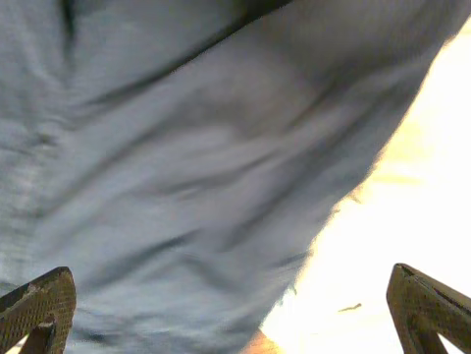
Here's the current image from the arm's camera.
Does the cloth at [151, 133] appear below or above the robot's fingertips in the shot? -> Above.
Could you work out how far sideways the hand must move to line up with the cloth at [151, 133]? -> 6.6 cm to the left.
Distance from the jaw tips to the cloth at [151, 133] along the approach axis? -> Around 18.5 cm.
